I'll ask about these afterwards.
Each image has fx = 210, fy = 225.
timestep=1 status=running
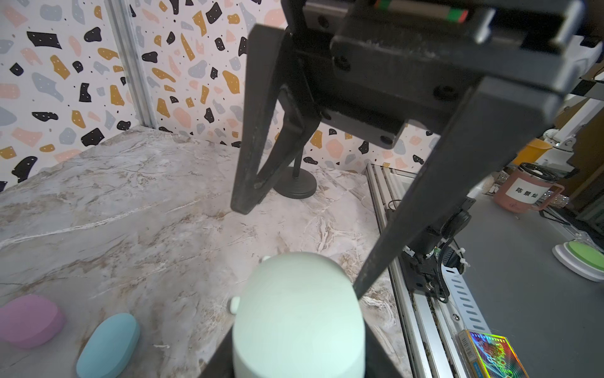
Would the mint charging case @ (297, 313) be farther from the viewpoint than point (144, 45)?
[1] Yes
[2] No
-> [2]
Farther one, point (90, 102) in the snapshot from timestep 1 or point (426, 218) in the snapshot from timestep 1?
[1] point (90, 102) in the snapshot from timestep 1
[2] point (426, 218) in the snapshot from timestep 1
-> [1]
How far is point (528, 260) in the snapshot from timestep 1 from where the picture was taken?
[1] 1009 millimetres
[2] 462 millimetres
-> [2]
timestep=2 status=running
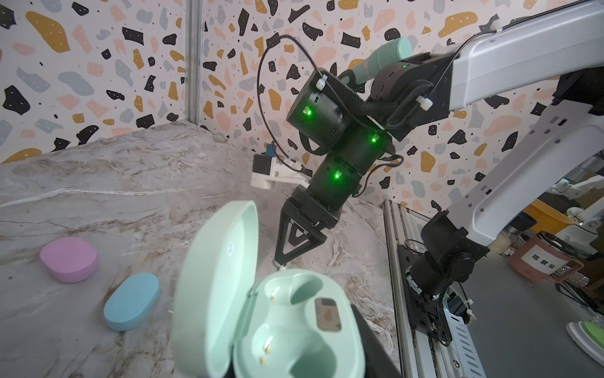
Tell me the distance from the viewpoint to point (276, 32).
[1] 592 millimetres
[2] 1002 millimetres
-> [1]
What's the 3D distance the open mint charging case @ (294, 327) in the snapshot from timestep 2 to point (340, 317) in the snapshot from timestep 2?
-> 15 millimetres
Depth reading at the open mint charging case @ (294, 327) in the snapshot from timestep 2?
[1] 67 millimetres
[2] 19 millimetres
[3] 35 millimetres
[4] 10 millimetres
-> [1]
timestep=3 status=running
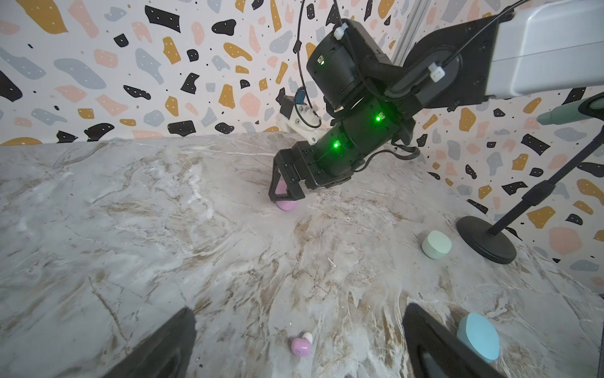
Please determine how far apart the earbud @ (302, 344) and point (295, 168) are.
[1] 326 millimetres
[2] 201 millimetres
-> [2]
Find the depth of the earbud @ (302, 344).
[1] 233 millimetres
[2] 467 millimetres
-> [1]
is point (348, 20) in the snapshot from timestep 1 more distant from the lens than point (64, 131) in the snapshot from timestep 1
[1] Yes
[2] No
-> [2]
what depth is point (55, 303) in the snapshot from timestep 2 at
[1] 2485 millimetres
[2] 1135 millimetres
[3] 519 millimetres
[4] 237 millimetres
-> [4]
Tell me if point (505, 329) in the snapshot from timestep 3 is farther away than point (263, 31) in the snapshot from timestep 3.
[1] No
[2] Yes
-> [1]
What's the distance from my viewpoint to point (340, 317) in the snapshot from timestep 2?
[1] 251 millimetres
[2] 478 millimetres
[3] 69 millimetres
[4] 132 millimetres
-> [3]
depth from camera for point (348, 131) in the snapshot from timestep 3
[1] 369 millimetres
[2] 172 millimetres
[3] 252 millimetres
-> [3]
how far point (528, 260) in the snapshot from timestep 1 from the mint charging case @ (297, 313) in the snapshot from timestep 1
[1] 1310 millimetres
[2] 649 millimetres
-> [2]
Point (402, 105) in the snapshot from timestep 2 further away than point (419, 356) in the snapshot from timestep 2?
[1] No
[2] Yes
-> [1]
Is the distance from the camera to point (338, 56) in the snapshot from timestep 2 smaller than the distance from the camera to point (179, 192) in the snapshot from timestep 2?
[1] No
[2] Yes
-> [1]
